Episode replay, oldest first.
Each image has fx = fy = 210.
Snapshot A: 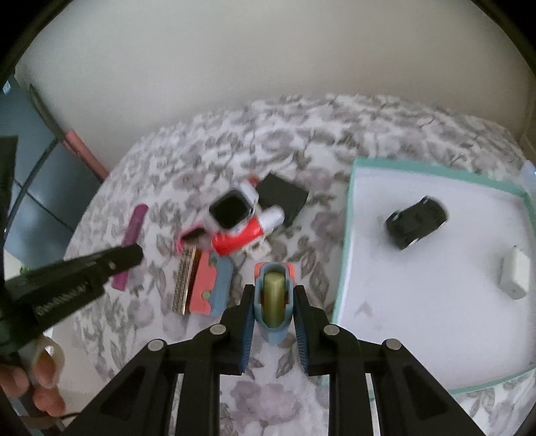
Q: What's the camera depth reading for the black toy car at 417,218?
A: 0.157 m.
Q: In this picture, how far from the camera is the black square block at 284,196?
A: 0.213 m.
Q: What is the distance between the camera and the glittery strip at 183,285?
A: 0.210 m.
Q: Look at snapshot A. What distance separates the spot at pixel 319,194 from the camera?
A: 0.239 m.
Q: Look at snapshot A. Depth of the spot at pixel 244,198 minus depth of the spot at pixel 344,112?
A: -0.127 m.
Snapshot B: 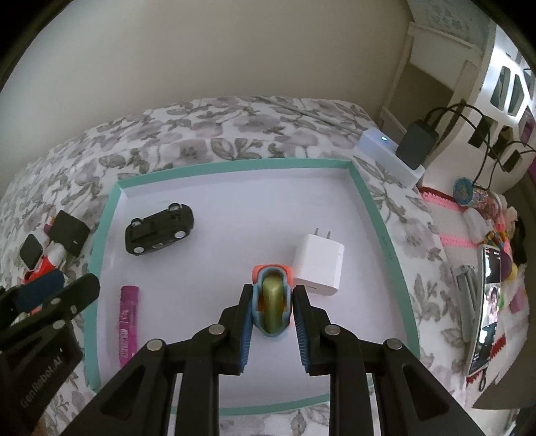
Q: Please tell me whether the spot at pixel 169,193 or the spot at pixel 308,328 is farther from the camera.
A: The spot at pixel 169,193.
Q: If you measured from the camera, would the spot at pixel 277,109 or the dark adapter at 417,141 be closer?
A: The dark adapter at 417,141.
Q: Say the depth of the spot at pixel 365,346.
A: 0.068 m.
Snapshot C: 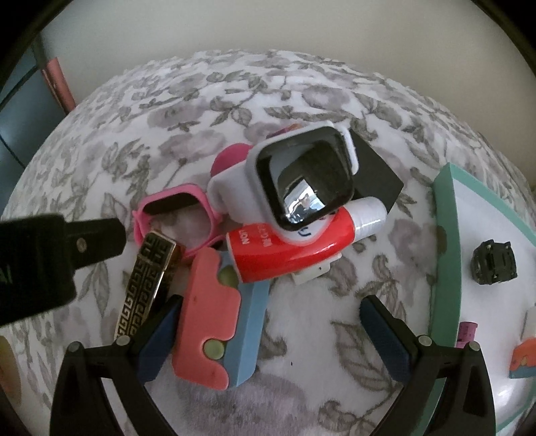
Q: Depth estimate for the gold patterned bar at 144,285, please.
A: 0.088 m.
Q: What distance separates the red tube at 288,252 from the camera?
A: 0.077 m.
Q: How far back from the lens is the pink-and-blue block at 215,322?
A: 0.085 m.
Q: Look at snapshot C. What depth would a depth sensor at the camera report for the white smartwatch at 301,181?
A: 0.065 m.
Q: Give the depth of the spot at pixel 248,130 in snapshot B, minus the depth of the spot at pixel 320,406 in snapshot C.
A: 0.205 m.
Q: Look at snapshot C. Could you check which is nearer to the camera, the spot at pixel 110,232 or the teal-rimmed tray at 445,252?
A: The spot at pixel 110,232.
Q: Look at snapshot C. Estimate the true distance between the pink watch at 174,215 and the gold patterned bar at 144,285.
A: 0.059 m.
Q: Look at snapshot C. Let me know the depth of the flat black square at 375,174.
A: 0.106 m.
